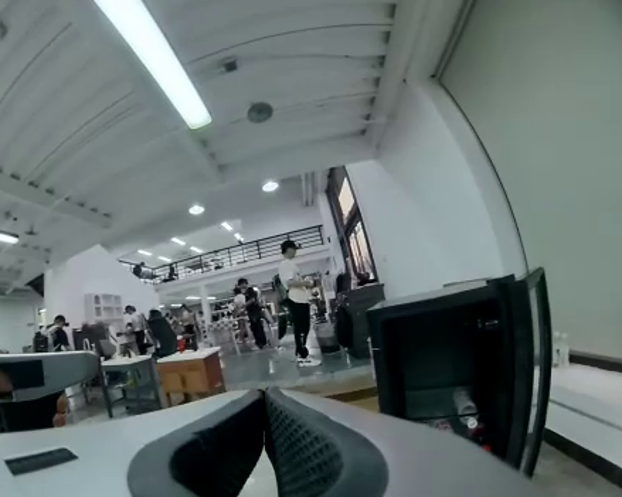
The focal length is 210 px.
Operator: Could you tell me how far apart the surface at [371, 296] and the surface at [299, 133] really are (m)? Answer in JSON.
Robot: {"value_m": 2.20}
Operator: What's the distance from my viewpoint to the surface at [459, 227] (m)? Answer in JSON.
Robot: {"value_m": 1.69}
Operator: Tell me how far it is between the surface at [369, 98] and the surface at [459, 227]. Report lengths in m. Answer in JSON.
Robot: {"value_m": 1.71}
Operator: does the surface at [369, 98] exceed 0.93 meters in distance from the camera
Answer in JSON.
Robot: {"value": true}
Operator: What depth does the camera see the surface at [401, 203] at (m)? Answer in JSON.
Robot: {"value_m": 2.60}
